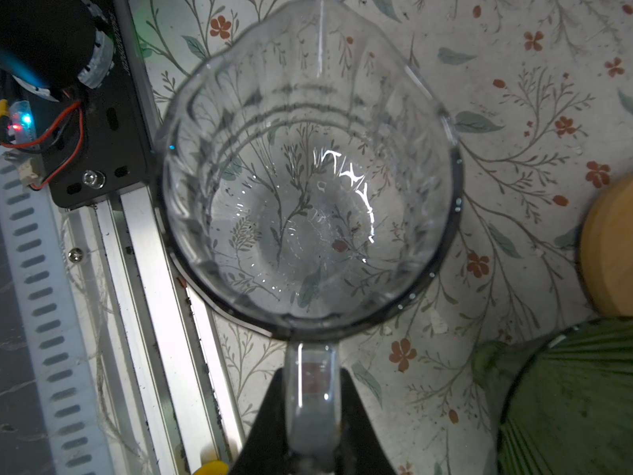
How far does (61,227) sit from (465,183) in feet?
0.922

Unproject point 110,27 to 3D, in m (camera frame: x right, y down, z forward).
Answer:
(-0.146, -0.140, 0.185)

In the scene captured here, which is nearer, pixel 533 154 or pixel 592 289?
pixel 592 289

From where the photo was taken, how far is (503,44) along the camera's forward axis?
0.181 m

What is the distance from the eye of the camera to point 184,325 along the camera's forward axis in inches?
7.24

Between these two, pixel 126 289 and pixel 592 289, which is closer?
pixel 592 289

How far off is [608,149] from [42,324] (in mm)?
399

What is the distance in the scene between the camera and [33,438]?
18.1 cm

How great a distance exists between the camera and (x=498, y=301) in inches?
6.95

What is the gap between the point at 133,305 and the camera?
0.609ft

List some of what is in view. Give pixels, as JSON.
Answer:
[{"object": "clear glass pitcher", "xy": [308, 172]}]

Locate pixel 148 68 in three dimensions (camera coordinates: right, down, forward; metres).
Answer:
(-0.121, -0.115, 0.189)

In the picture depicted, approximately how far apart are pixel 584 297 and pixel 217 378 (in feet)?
0.808

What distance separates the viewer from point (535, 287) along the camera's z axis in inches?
6.92

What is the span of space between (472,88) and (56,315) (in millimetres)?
323

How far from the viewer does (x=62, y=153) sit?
180 mm

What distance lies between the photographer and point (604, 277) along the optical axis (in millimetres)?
149
